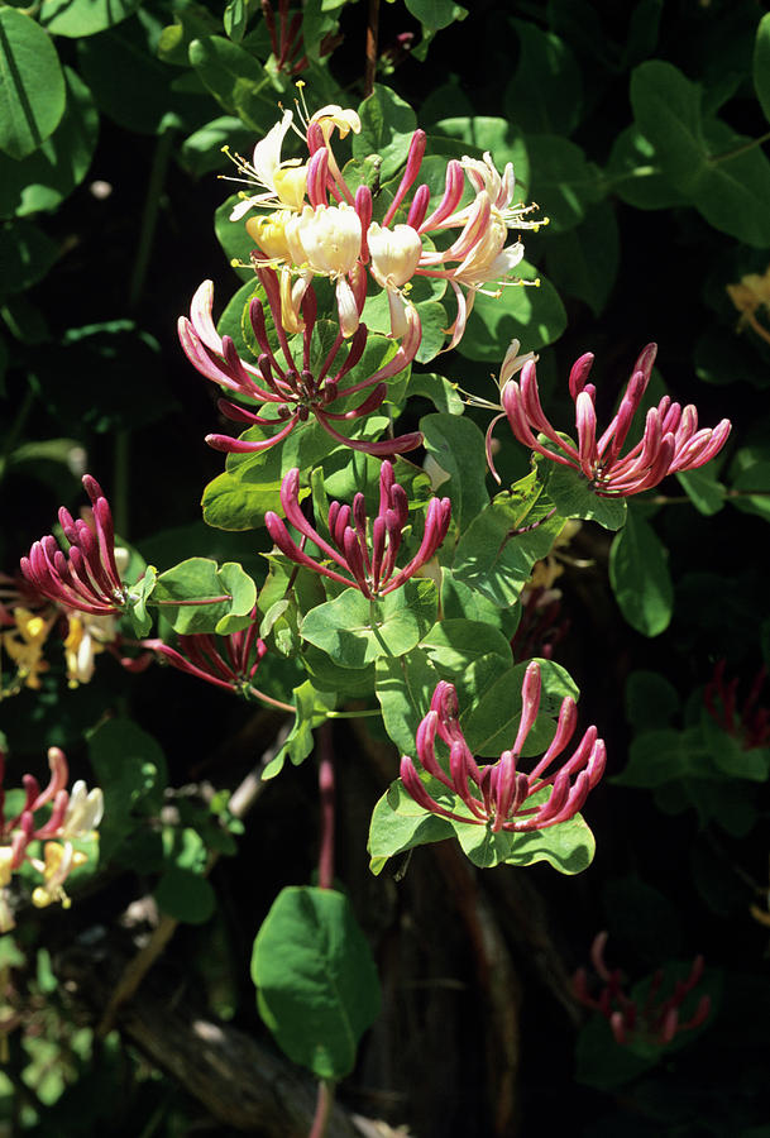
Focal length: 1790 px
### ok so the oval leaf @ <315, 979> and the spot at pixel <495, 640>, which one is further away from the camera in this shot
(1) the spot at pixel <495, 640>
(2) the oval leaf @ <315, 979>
2

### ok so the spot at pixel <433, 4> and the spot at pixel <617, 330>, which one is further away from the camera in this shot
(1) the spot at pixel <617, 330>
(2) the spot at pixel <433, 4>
1

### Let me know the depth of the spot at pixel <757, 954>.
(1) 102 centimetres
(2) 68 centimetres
2

